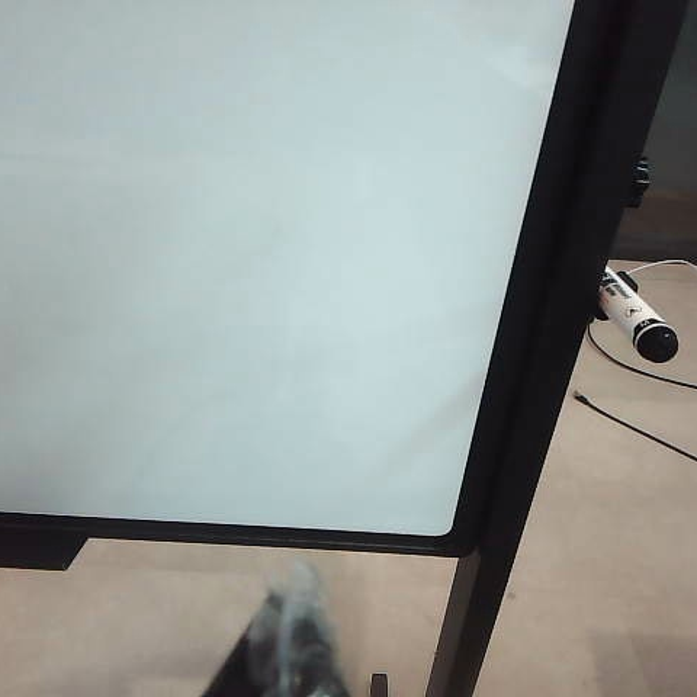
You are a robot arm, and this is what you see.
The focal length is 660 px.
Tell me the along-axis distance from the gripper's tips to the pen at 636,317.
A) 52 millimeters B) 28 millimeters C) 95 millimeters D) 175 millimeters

D) 175 millimeters

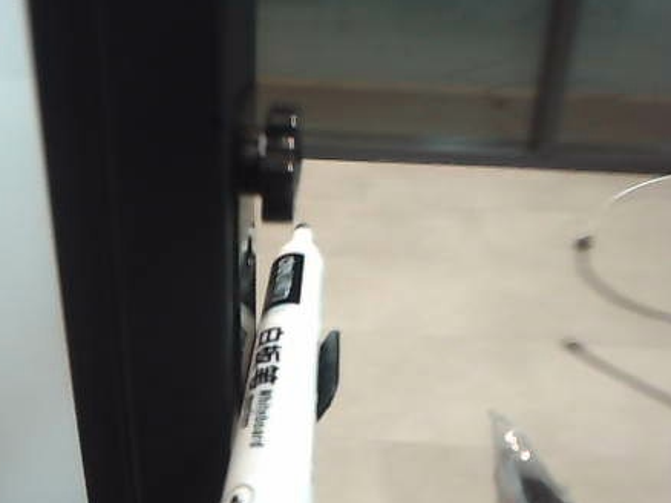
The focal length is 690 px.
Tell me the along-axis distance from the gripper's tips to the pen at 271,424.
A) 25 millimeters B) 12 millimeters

A) 25 millimeters

